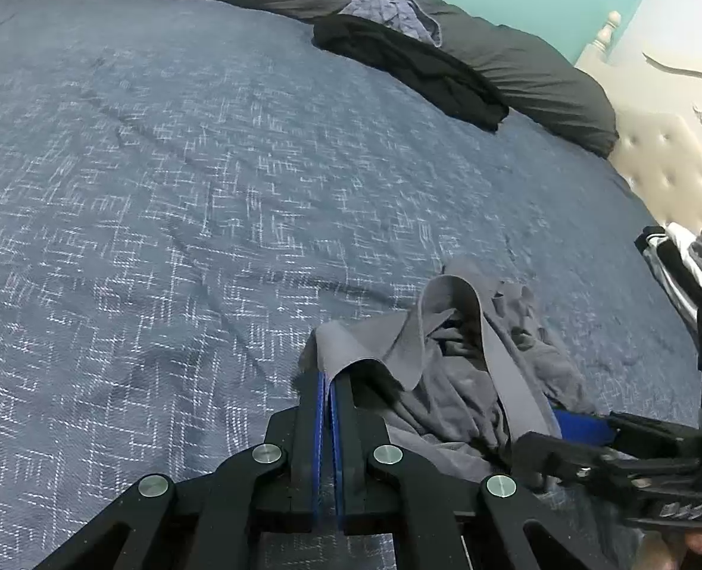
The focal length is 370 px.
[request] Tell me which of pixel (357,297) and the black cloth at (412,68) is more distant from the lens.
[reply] the black cloth at (412,68)
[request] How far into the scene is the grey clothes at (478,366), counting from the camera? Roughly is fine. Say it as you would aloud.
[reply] twenty centimetres
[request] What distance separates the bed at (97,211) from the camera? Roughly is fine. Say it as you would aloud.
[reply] seventeen centimetres
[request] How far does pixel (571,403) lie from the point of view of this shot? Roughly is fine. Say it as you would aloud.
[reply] twenty-one centimetres
